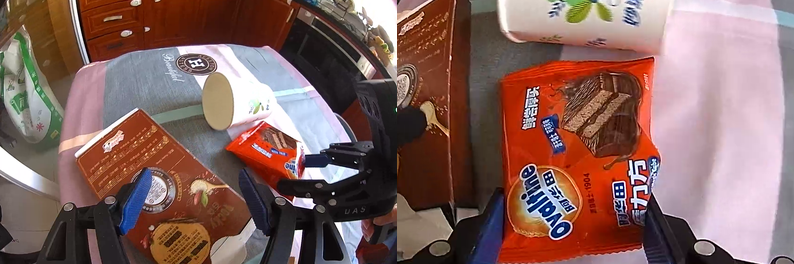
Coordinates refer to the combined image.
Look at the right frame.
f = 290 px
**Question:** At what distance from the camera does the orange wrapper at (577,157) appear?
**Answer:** Roughly 10.8 cm from the viewpoint.

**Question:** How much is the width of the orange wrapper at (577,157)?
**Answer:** Probably around 6.3 cm.

